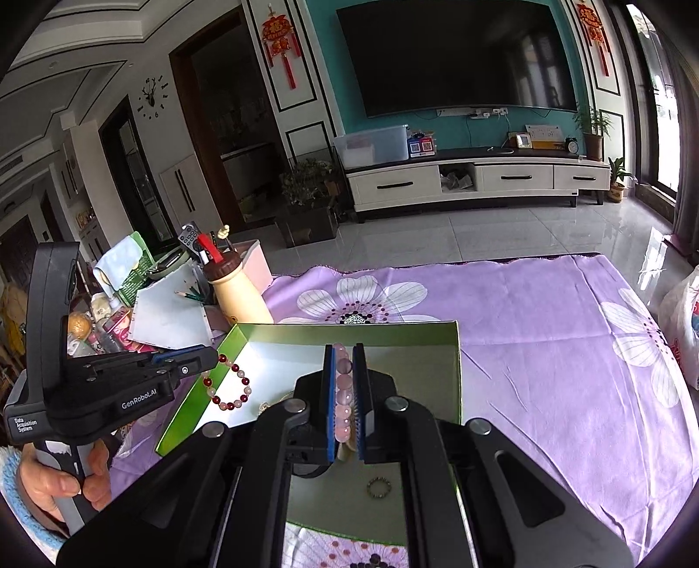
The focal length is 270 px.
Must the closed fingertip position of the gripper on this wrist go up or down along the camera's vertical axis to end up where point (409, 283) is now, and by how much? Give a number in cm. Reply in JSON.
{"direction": "up", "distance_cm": 3.7}

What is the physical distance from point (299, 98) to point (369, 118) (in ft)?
1.827

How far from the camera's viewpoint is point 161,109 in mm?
1799

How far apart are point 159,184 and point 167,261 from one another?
2701 millimetres

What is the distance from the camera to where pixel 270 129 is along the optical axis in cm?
319.3

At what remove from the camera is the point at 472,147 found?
1635 mm

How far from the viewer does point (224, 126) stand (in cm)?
314.8

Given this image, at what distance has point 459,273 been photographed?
43.0 centimetres

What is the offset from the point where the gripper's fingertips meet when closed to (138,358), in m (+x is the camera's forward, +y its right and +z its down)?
(0.033, -0.167, 0.024)

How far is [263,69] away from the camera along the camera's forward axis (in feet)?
5.030

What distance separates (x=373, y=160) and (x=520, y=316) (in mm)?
1569

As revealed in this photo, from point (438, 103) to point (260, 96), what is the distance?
2.655 m

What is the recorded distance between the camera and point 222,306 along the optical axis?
38.7 centimetres

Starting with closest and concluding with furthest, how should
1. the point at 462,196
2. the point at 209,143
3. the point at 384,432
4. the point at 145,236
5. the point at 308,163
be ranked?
1. the point at 384,432
2. the point at 462,196
3. the point at 308,163
4. the point at 209,143
5. the point at 145,236

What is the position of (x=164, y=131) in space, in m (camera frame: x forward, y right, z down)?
(1.950, -1.841, -1.549)

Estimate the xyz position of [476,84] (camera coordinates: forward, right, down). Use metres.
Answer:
(1.316, 0.907, -1.386)

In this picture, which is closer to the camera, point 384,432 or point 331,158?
point 384,432

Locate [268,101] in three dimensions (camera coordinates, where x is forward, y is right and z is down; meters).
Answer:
(1.702, -0.611, -1.435)

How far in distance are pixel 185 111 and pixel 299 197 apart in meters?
1.537

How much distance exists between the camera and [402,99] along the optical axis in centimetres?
151.7

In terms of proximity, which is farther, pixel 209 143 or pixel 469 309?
pixel 209 143

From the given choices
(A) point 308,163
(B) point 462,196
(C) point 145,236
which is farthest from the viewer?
(C) point 145,236

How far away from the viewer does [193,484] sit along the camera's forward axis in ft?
0.142

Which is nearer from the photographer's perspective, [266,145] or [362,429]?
[362,429]

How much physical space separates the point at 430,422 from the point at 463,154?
1.864 meters

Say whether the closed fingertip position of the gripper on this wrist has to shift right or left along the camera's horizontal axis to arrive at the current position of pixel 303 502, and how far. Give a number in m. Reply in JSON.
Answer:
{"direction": "left", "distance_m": 0.041}

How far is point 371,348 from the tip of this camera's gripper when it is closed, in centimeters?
17.6
